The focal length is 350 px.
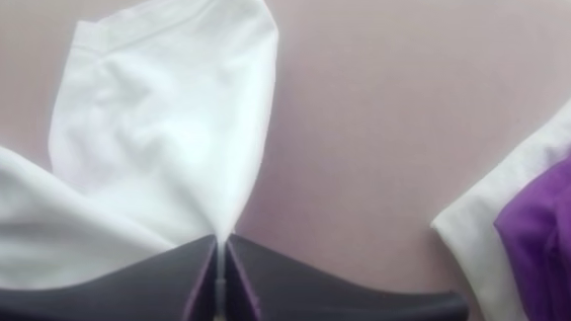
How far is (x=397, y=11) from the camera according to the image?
210 mm

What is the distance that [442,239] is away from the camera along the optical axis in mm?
179

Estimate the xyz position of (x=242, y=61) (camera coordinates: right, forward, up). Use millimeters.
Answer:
(-26, 210, 62)

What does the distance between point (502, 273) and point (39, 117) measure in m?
0.368

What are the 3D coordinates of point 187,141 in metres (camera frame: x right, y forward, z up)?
(-0.058, 0.201, 0.011)

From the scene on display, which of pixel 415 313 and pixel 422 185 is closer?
pixel 415 313

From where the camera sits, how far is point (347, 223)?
7.95 inches

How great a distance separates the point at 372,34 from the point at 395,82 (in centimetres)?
3.5

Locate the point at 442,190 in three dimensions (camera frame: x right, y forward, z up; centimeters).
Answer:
(9.5, 19.3, -1.8)

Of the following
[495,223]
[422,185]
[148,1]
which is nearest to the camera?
[495,223]

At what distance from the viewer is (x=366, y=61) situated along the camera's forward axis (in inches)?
8.28

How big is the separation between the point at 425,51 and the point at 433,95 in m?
0.030

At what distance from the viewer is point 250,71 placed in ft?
0.681

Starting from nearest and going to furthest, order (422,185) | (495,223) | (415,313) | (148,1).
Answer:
(415,313) < (495,223) < (422,185) < (148,1)

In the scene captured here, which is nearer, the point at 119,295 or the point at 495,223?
the point at 119,295

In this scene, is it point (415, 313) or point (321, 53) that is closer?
point (415, 313)

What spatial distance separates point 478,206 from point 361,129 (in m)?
0.083

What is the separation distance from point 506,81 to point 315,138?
0.136m

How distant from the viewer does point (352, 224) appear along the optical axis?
201 millimetres

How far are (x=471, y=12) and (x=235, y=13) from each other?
0.539 feet

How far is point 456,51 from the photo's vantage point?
0.656 ft

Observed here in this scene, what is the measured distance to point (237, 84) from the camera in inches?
8.13

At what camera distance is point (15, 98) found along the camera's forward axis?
267mm
